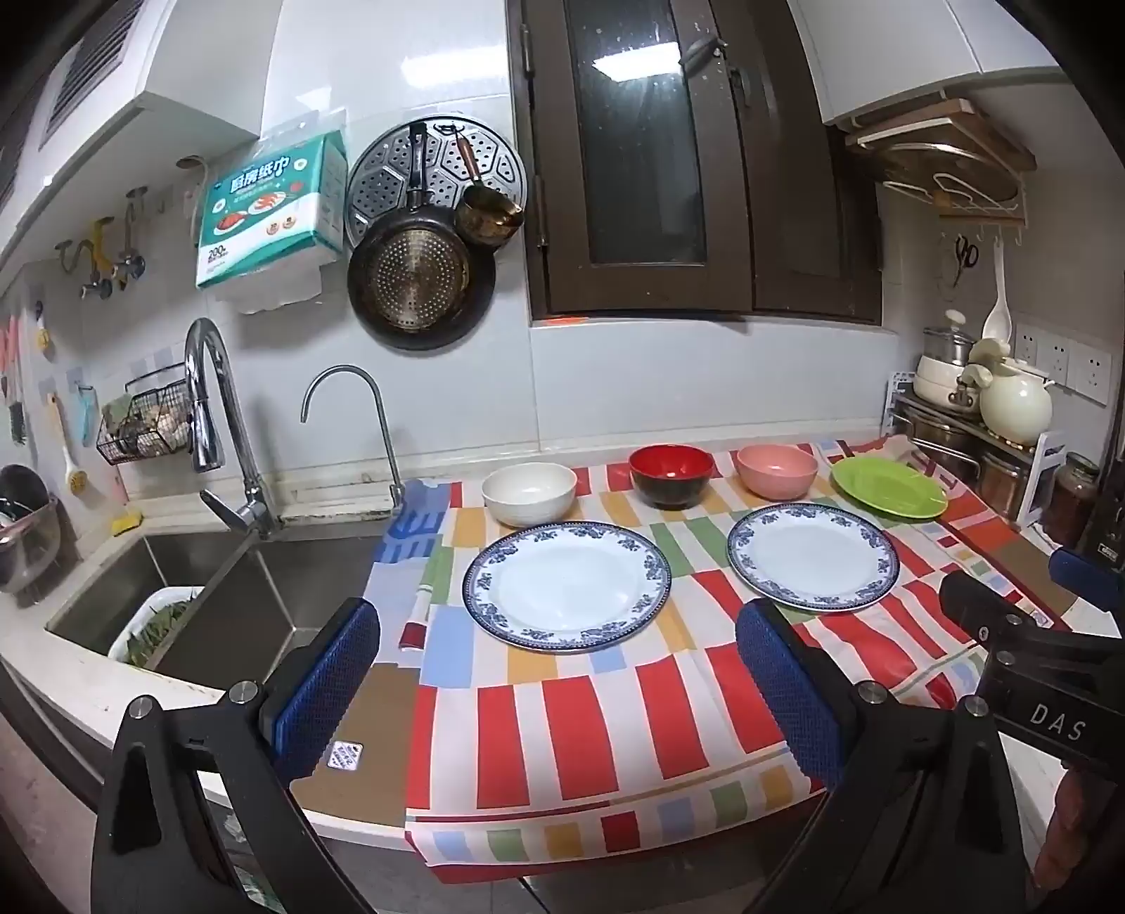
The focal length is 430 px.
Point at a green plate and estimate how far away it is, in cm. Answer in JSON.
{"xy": [880, 484], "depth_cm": 58.5}
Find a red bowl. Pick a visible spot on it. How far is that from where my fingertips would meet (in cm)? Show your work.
Where the fingertips would meet: pixel (556, 591), depth ≈ 13.1 cm
Red bowl: pixel (669, 465), depth ≈ 62.6 cm
Ahead = object depth - fingertip depth = 62.6 - 13.1 = 49.5 cm
Right of the fingertips ≈ 16.6 cm
Down from the fingertips ≈ -5.5 cm
Straight-line distance = √(ahead² + right² + down²) = √(49.5² + 16.6² + (-5.5)²) = 52.5 cm
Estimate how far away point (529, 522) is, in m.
0.541
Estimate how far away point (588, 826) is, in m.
0.210
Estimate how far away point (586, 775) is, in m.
0.247
